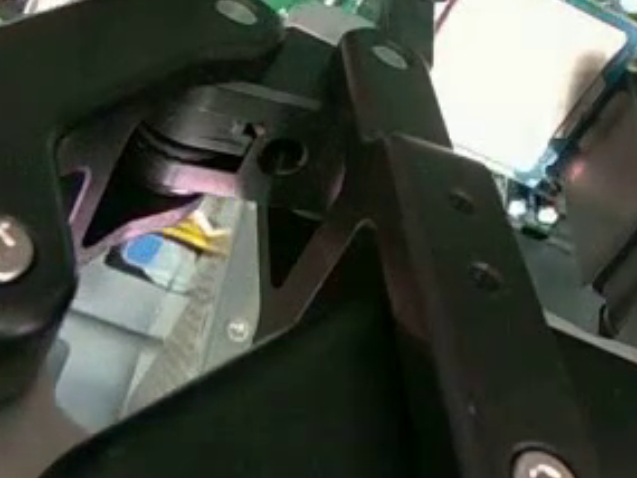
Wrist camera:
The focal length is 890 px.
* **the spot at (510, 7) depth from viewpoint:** 138 millimeters
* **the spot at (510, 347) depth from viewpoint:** 74 millimeters
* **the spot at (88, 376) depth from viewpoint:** 313 millimeters
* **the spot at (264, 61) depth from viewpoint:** 106 millimeters
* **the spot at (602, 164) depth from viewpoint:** 142 millimeters
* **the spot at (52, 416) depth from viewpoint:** 72 millimeters
